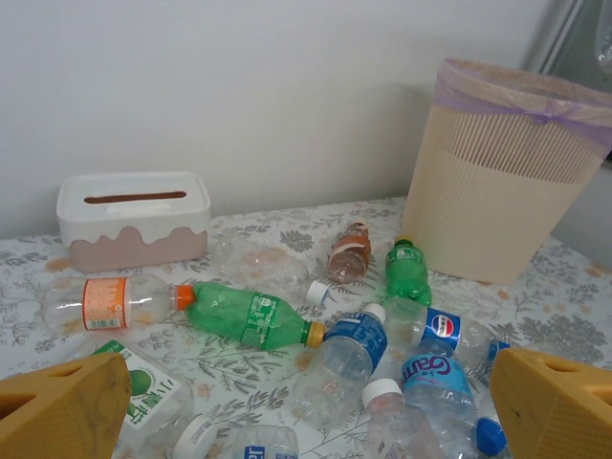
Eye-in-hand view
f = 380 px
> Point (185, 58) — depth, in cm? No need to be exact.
It's roughly 56 cm from the lens.
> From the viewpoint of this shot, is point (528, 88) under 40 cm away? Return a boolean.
False
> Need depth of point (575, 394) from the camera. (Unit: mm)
Its depth is about 67 mm.
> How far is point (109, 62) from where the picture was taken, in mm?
It's about 518 mm away.
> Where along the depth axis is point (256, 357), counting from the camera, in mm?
Depth: 438 mm.
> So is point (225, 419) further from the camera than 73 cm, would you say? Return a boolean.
False
